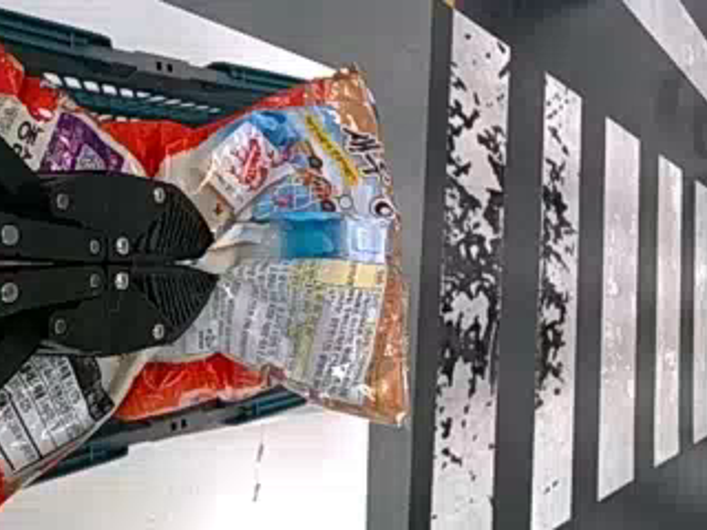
From the look of it, point (496, 323) is 6.6ft from the camera.
Point (496, 323) lies at a distance from point (537, 473) of about 2.7ft.
The z-distance from the camera to point (462, 232) is 6.2ft.
Measured from the camera, point (456, 407) is 6.1ft away.
Point (456, 407) and point (546, 217) sit about 3.5ft from each other.
From the lens, point (537, 473) is about 7.4ft away.
Point (546, 217) is at a depth of 7.6ft.
Along the camera's viewing axis, point (690, 25) is 13.0ft out.
